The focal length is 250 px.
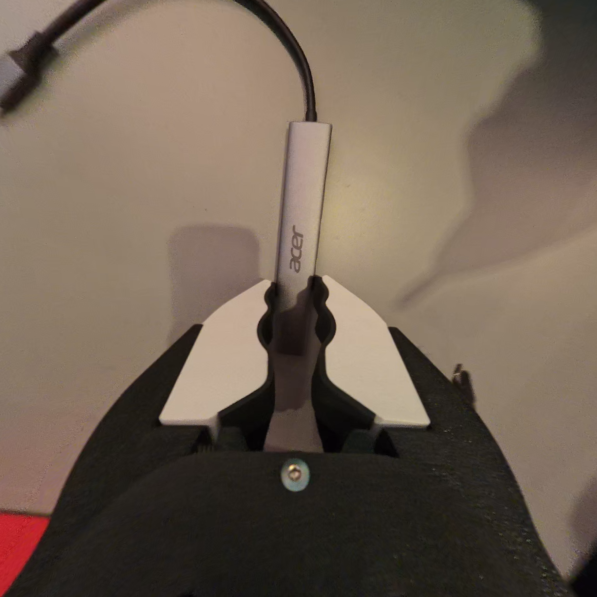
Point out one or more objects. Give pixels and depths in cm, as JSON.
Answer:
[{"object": "plug", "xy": [16, 71], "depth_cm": 11.0}, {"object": "slim silver hub", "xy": [303, 193], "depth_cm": 13.0}]

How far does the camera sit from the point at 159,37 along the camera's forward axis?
11.6cm

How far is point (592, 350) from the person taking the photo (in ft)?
0.569

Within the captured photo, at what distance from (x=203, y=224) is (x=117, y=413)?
101mm

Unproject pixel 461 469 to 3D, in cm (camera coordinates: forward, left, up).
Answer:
(5.4, -3.5, -3.7)

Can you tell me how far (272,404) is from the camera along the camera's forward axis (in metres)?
0.076

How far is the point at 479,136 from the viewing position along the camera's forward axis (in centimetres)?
13.5

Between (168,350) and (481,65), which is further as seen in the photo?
(481,65)

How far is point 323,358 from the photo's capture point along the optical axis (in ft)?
0.262

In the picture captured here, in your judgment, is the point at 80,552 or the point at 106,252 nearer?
the point at 80,552

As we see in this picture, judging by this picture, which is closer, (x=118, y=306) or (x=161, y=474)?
(x=161, y=474)

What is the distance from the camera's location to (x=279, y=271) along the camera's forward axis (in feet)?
0.457

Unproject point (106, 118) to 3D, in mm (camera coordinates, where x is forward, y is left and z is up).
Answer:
(122, 94, 88)

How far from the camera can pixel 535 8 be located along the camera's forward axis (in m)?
0.123

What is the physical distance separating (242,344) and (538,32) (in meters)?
0.207

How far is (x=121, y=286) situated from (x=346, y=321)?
0.128 meters

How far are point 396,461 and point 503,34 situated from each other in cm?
19.8

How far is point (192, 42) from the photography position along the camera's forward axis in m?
0.117
